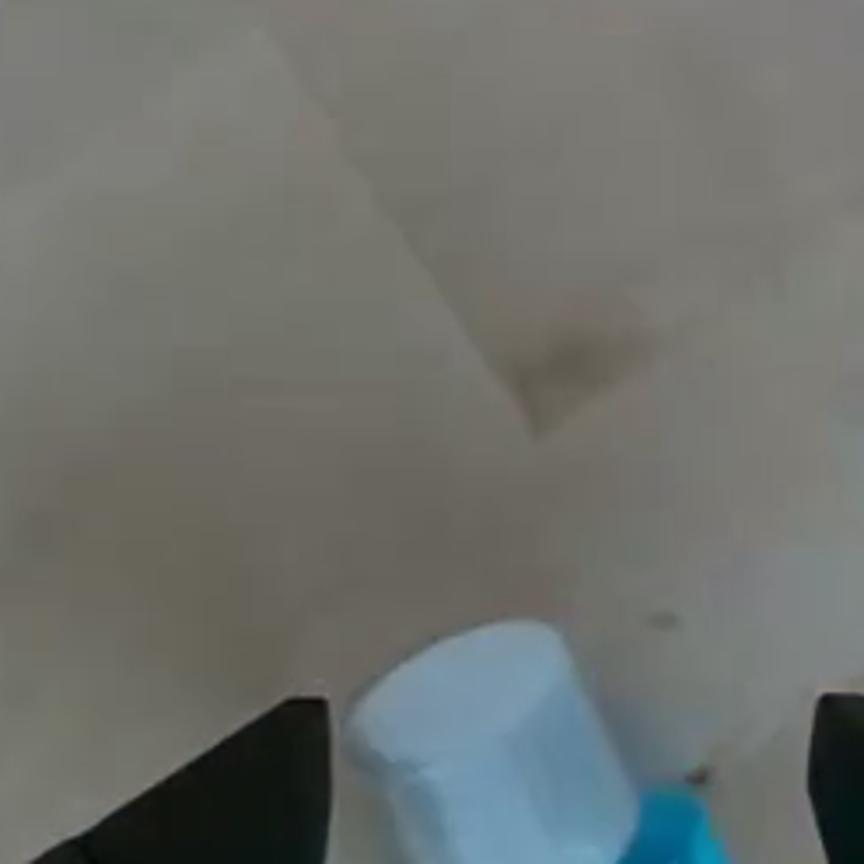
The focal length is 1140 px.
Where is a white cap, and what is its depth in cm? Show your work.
Position in the image: (487, 750)
Endpoints: (392, 827), (602, 722)
Size in pixels = sqrt((602 - 392)^2 + (827 - 722)^2) = 235 px
Physical size ≈ 2.1 cm
Depth = focal length * physical size / size in pixels = 1140 * 2.1 / 235 = 10.2 cm
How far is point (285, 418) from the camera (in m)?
0.108
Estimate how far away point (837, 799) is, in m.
0.100
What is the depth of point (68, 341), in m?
0.102
